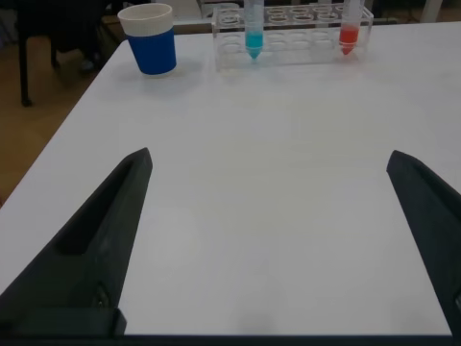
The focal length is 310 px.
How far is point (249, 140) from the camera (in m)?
0.360
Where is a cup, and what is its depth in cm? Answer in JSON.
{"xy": [159, 52], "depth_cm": 45.5}
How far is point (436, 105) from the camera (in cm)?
39.9
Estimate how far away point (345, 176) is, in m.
0.312
